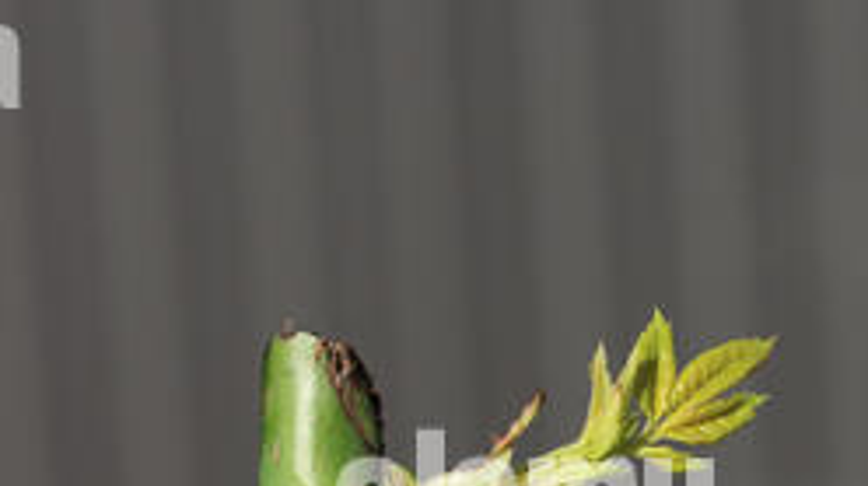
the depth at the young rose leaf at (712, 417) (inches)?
15.0
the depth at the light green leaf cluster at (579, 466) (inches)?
14.8
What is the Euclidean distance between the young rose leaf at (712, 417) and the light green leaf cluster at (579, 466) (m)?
0.019
